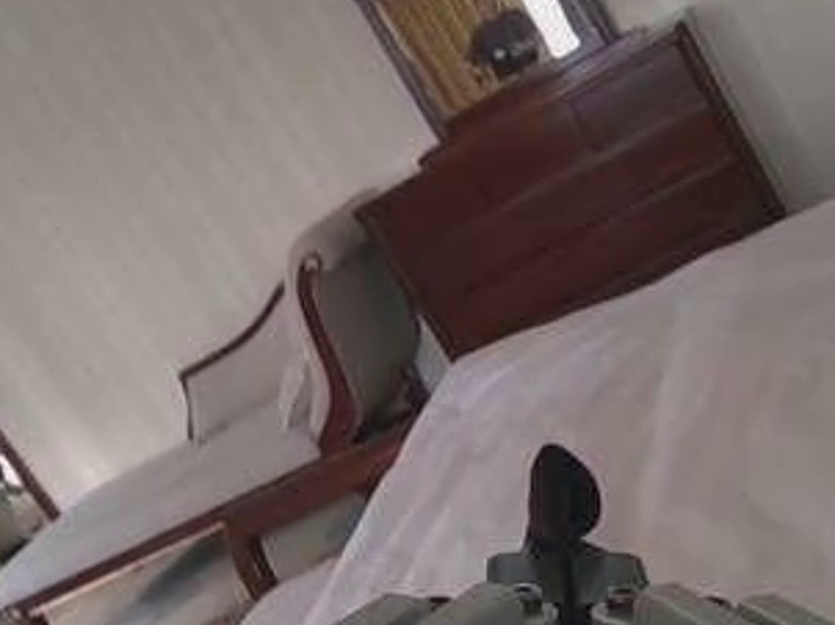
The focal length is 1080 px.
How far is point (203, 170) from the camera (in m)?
3.963
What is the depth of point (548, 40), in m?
3.548
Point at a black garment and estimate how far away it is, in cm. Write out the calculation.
Location: (504, 45)
Edge pixels: (470, 62), (534, 30)
Size in pixels = sqrt((534 - 470)^2 + (62 - 30)^2) = 72 px
Actual size: about 23.9 cm
Distance = focal length * actual size / size in pixels = 1080 * 23.9 / 72 = 358.5 cm
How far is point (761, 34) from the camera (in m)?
3.450
